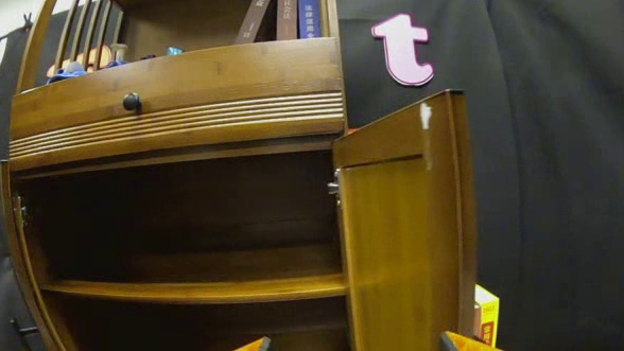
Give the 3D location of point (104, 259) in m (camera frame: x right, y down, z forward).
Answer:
(-0.544, 0.238, 0.733)

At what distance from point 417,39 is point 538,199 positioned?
787 mm

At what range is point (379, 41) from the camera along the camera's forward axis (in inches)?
42.47

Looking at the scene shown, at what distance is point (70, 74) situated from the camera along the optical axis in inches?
20.47

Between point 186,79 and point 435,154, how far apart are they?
39.7 cm

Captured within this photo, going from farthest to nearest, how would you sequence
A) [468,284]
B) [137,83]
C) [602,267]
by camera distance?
[602,267], [137,83], [468,284]

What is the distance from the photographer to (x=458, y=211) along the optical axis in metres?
0.164

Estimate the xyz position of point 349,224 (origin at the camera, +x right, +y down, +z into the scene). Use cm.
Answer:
(4.9, 7.4, 44.3)

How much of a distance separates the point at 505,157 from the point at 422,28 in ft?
2.051

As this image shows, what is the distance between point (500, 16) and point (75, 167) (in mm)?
1573

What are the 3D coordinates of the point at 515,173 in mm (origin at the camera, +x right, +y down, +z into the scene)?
(725, -11, 1059)

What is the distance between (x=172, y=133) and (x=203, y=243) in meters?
0.434

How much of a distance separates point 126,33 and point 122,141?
691 mm

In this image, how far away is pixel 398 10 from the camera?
111.2cm

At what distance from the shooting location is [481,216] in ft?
3.414

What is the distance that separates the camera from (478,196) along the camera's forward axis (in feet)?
3.435

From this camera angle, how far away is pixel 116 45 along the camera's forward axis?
30.33 inches

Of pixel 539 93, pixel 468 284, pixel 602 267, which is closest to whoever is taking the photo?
pixel 468 284

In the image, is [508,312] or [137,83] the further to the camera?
[508,312]

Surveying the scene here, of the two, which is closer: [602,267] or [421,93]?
[602,267]

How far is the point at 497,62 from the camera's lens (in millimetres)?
1105

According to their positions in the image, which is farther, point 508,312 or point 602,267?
point 508,312

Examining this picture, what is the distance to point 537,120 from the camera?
1006 millimetres
